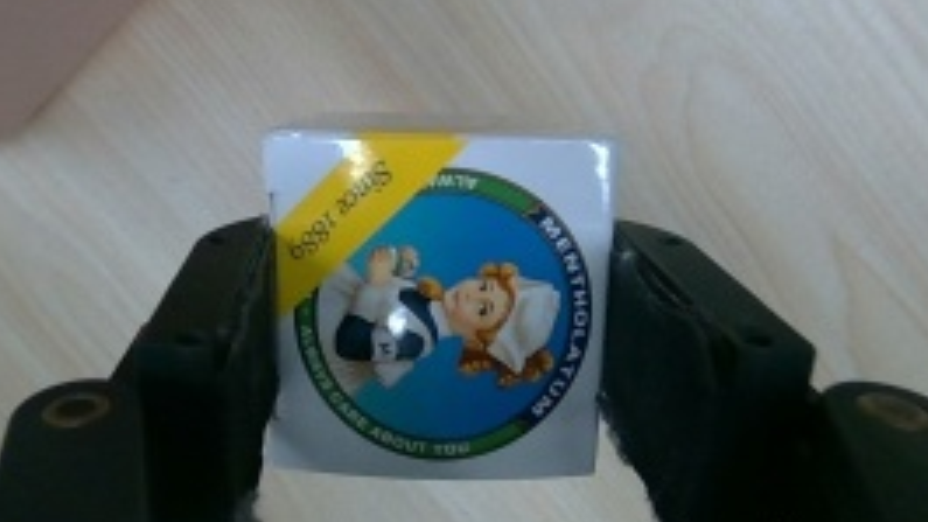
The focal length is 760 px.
| the small white box at (439, 222) measured width (mm) | 36 |
| the small white box at (439, 222) distance from lens (mm) | 81 |
